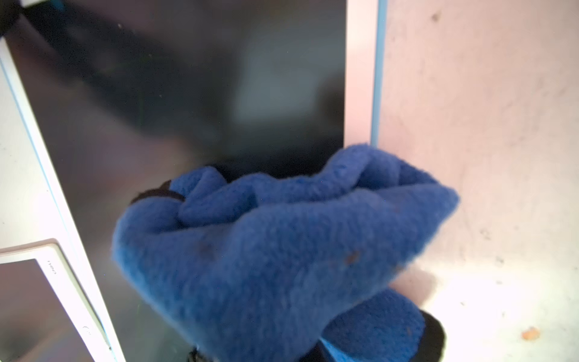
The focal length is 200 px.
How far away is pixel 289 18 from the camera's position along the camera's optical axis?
74 millimetres

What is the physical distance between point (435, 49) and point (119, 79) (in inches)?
5.29

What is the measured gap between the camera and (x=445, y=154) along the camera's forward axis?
0.074 metres

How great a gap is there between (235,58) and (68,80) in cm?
9.7

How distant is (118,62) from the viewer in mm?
96

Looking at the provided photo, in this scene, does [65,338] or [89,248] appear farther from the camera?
[65,338]

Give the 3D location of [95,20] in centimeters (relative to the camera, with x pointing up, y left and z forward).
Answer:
(6.9, 8.7, 9.3)

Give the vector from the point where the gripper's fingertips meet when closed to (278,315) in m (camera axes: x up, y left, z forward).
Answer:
(0.017, 0.002, -0.041)

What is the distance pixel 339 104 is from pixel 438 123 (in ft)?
0.116

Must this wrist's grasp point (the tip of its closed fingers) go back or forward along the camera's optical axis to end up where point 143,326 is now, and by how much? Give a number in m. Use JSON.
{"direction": "forward", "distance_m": 0.060}

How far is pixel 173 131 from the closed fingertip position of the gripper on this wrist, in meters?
0.092

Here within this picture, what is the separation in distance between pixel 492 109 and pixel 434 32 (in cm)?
3.1

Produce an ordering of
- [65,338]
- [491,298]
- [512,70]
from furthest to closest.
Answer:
[65,338] > [491,298] > [512,70]

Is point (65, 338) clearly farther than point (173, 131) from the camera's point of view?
Yes

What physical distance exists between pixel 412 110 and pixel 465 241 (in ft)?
0.176

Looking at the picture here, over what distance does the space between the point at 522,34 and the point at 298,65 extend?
69 millimetres

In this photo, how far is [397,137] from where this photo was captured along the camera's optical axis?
3.02 inches

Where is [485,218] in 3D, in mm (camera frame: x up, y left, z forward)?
(-13, -76, 77)

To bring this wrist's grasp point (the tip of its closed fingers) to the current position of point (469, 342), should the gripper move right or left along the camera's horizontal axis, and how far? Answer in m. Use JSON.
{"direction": "right", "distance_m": 0.084}

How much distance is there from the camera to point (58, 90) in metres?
0.111

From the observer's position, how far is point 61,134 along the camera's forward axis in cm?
11.9

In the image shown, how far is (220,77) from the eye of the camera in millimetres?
86

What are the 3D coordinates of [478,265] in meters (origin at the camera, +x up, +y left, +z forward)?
(-0.032, -0.079, 0.082)

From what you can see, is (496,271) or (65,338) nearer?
(496,271)

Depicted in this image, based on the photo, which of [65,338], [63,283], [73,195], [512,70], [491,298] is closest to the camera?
[512,70]

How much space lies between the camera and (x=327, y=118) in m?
0.080

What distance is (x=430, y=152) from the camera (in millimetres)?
75
